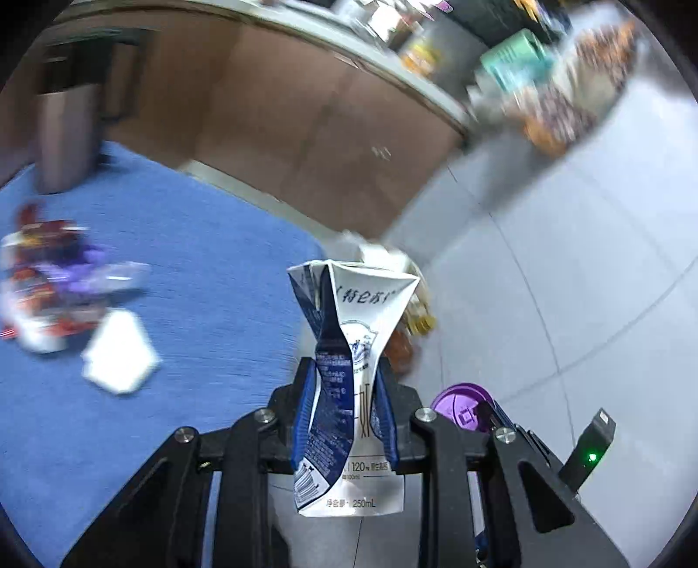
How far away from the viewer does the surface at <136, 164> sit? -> 30.4 centimetres
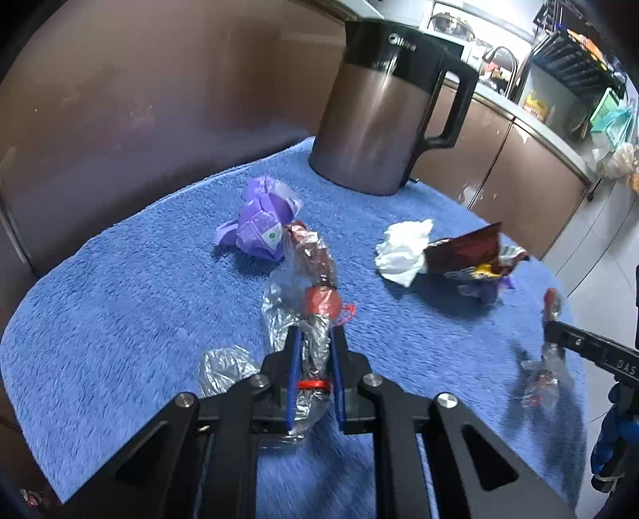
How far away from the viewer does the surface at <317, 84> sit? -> 34.8 centimetres
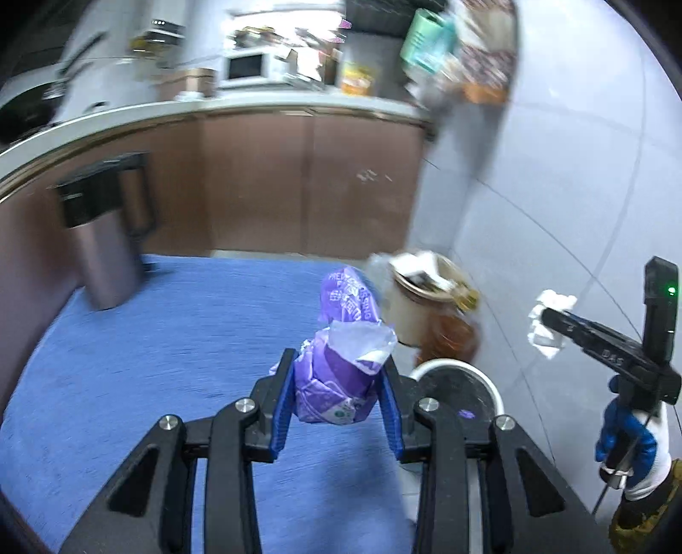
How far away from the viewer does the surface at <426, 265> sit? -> 88.9 centimetres
